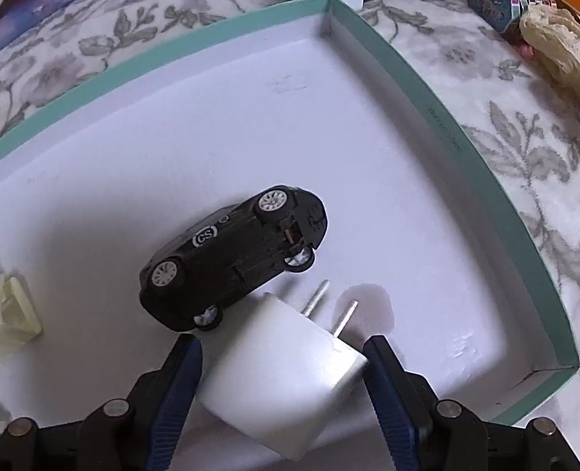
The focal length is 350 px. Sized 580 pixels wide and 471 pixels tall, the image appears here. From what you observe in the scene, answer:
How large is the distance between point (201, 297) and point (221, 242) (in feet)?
0.069

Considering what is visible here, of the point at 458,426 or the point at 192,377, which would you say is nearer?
the point at 458,426

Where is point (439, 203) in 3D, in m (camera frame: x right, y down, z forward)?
(0.069, -0.015, 0.149)

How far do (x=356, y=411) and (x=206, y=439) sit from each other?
6.1 centimetres

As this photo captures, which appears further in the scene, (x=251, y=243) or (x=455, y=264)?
(x=455, y=264)

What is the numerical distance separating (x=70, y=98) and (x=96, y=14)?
0.572 ft

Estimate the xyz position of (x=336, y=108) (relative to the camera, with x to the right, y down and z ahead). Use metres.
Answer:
(0.025, -0.067, 0.174)

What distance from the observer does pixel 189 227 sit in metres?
0.154

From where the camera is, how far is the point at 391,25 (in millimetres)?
205

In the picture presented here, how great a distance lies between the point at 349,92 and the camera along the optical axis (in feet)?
0.583

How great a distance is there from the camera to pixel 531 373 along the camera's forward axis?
4.60 inches

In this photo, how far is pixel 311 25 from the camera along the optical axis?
19.1cm

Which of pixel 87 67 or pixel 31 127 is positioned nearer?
pixel 31 127

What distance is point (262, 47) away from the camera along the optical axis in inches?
7.63

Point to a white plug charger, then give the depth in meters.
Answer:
[283,387], 0.095 meters

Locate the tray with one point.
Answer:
(440, 123)

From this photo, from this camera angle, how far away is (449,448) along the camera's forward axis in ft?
0.188

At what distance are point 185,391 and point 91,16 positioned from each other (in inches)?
14.00

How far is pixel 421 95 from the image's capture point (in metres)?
0.146

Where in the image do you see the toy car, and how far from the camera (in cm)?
(232, 259), 11.5 cm
